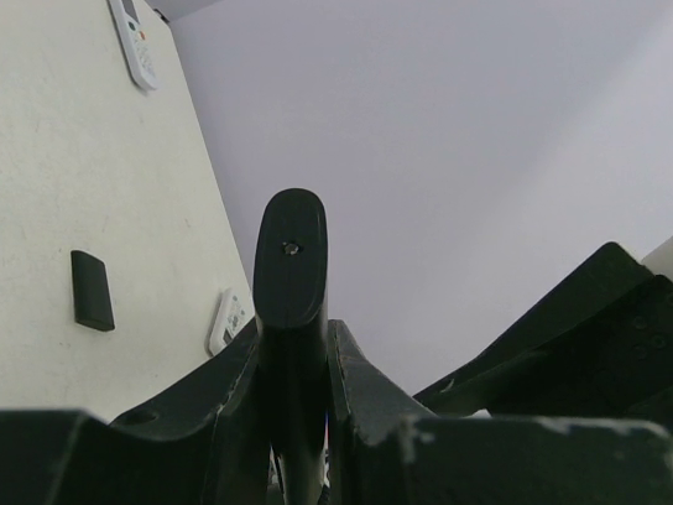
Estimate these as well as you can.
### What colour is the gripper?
Black.

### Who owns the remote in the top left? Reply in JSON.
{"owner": null, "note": "can't tell from the photo"}

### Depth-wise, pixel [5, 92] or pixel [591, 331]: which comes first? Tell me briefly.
Pixel [591, 331] is closer.

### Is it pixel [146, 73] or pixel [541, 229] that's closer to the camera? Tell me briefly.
It's pixel [146, 73].

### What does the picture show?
A black gripper is seen close up over a pale surface with white remote-like devices and a small dark block on it, beside a plain pale wall.

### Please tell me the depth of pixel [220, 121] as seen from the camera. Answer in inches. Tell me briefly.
I'd estimate 34.4 in.

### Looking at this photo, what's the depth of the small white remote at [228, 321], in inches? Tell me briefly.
The depth is 24.3 in.

